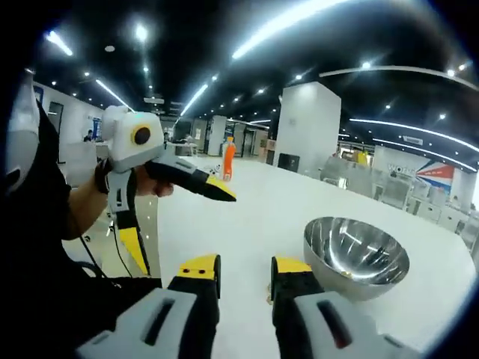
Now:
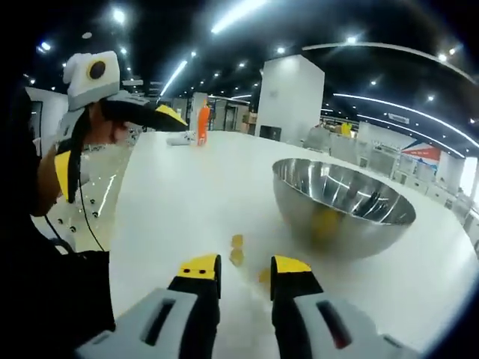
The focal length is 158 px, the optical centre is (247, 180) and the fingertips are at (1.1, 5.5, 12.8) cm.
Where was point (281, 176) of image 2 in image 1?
[309, 241]
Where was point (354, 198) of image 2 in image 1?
[364, 250]
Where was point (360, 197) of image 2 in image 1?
[369, 250]
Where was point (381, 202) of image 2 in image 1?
[385, 256]
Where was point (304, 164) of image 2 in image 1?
[328, 220]
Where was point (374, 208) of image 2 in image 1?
[379, 260]
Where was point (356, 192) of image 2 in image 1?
[366, 246]
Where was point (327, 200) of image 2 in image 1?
[343, 252]
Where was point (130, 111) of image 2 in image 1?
[177, 177]
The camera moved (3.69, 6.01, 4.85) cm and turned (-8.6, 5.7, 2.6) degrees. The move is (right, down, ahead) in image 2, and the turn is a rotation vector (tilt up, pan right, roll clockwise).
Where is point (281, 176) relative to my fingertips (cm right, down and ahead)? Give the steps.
Match in image 1: (309, 241)
Lens distortion: too large to triangulate
Depth ≈ 19.9 cm
Right of the camera = (x - centre x) × depth / focal length = (281 - 247) × 19.9 / 158 = 4.3 cm
Down from the camera = (y - centre y) × depth / focal length = (176 - 180) × 19.9 / 158 = -0.5 cm
Offset = (right, down, depth) - fingertips = (4.3, -0.5, 19.9) - (1.1, 5.5, 12.8) = (3.2, -6.0, 7.1) cm
Is that point where the fingertips would close? no
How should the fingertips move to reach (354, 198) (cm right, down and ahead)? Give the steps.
Match in image 1: (364, 250)
Lens distortion: too large to triangulate
Depth ≈ 19.8 cm
Right of the camera ≈ 16.2 cm
Down from the camera ≈ 2.7 cm
Offset = (right, down, depth) - fingertips = (16.2, 2.7, 19.8) - (1.1, 5.5, 12.8) = (15.1, -2.8, 7.0) cm
Is that point where the fingertips would close? no
